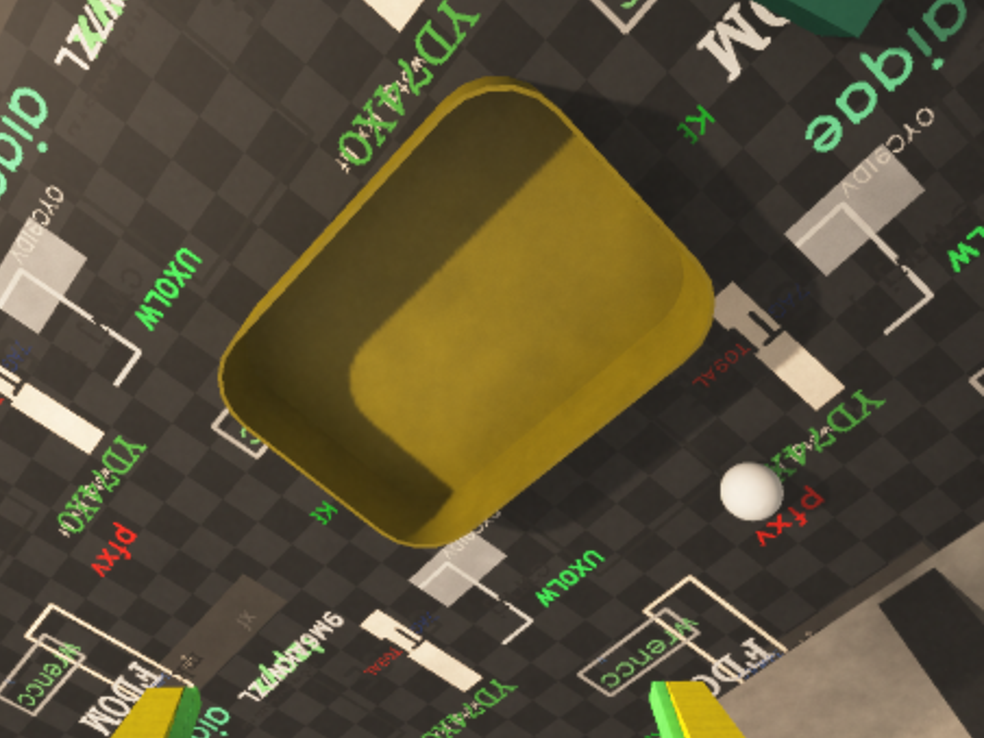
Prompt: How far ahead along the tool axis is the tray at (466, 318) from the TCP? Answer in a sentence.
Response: Projected onto the approach axis, the distance from the fingertips to the tray comes to 10.4 in.

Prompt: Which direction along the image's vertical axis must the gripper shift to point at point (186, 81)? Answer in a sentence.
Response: In the wrist camera image, pointing straight at point (186, 81) requires the gripper to move up.

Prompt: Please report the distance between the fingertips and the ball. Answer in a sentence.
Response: The distance separating the ball from the fingertips is 12.4 in.

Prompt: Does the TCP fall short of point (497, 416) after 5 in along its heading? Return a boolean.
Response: true

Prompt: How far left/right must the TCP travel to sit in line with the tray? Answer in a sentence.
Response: Measured sideways from the fingers, the position of the tray is 0.9 in to the right.

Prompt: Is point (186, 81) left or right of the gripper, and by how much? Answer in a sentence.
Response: Taken left-right from the claw, point (186, 81) is located 4.2 in to the left.

